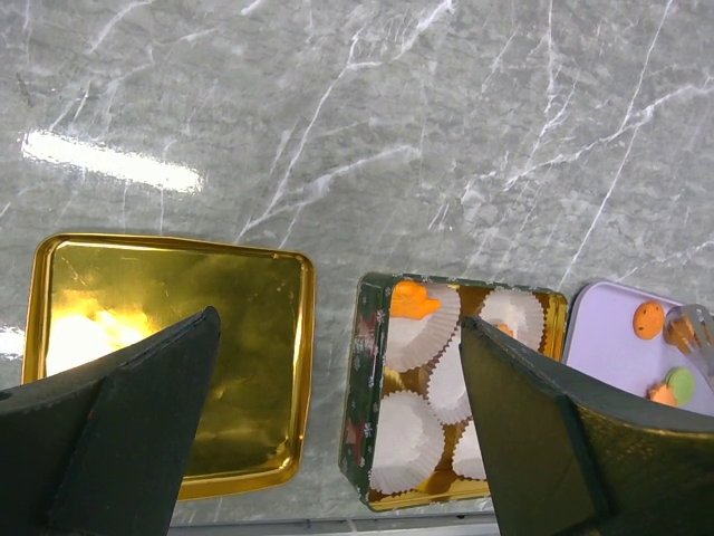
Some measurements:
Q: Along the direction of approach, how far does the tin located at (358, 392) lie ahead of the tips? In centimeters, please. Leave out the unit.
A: 5.8
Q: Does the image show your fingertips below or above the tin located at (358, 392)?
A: above
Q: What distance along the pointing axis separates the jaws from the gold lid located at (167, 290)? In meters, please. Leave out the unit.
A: 0.094
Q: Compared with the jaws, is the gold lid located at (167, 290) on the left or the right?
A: left
